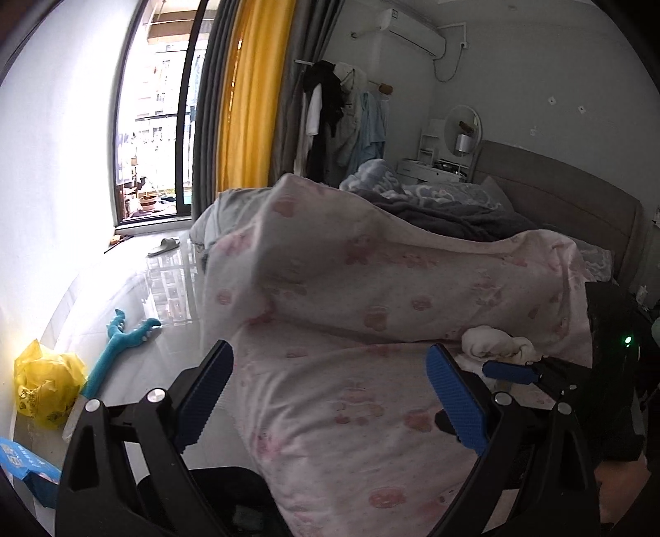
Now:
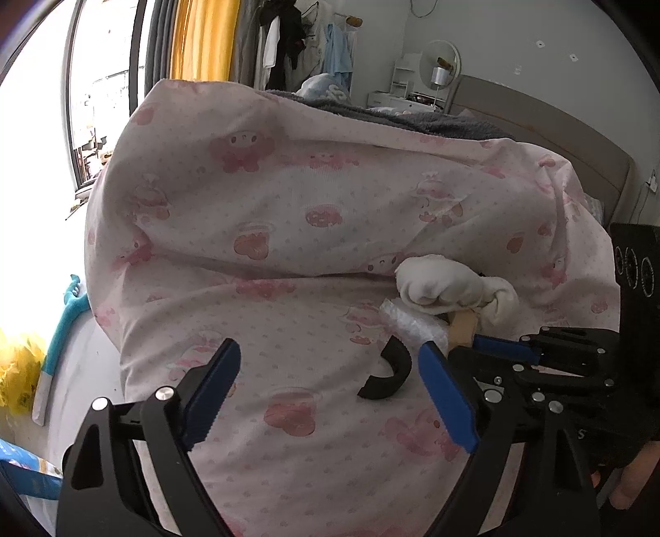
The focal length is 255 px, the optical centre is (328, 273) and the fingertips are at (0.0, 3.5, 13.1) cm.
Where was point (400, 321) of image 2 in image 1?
[466, 367]
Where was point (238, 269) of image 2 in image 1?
[354, 335]
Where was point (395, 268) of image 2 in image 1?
[461, 335]
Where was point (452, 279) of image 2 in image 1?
[498, 340]
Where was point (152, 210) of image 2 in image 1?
[291, 287]
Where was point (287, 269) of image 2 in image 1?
[395, 337]
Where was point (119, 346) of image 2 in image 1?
[260, 389]
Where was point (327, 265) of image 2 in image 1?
[421, 334]
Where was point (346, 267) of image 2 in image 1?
[432, 335]
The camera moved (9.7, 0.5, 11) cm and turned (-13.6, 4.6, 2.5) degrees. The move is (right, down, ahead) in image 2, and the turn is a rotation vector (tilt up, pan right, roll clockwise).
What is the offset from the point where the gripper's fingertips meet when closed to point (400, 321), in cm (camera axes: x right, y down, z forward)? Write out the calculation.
Match in image 1: (466, 367)
Lens distortion: too large to triangulate
Estimated depth ≈ 18.8 cm
Right of the camera ≈ 5.5 cm
Down from the camera ≈ 3.7 cm
Offset = (right, down, depth) - fingertips = (5.5, 3.7, 18.8) - (0.0, 3.5, 13.1) = (5.5, 0.2, 5.7) cm
Between the fingers? no
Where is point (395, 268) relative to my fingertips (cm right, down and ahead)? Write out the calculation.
Match in image 1: (461, 335)
Lens distortion: too large to triangulate
Estimated depth ≈ 22.3 cm
Right of the camera ≈ 6.0 cm
Down from the camera ≈ -0.5 cm
Offset = (right, down, depth) - fingertips = (6.0, -0.5, 22.3) - (0.0, 3.5, 13.1) = (6.0, -4.0, 9.2) cm
Between the fingers? no
